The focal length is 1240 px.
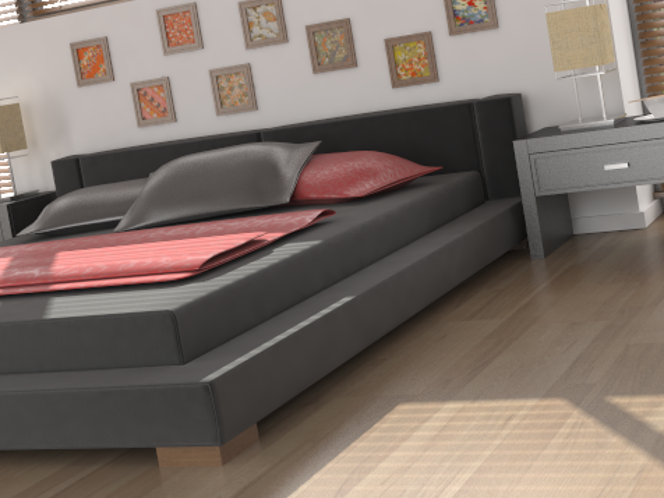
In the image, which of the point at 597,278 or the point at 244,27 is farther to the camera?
the point at 244,27

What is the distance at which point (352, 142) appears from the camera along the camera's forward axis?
4.83m

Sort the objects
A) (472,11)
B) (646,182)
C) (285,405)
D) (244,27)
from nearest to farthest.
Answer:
(285,405)
(646,182)
(472,11)
(244,27)

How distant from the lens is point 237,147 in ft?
14.9

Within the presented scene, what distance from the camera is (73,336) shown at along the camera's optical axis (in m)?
2.91

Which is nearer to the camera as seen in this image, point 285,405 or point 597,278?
point 285,405

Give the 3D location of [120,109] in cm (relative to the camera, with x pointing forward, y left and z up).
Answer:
(550, 94, 62)

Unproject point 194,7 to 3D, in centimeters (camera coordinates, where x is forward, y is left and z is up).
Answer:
(522, 59, 103)

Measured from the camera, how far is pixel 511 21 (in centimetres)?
464

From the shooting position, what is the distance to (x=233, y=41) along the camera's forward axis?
5183mm

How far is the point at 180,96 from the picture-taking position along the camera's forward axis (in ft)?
17.6

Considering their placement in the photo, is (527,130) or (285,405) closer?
(285,405)

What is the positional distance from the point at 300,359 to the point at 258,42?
2.49 metres

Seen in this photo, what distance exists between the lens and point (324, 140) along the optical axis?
4.88 m

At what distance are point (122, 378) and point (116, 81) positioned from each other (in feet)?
9.72

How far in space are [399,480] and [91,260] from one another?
1421 millimetres

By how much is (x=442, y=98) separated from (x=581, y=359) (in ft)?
6.73

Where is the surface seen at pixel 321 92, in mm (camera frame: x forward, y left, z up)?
(5053, 43, 642)

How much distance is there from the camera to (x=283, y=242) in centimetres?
356

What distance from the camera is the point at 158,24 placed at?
5313 millimetres

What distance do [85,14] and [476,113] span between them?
1941 mm

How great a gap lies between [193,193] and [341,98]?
89cm

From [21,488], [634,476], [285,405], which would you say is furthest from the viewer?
[285,405]
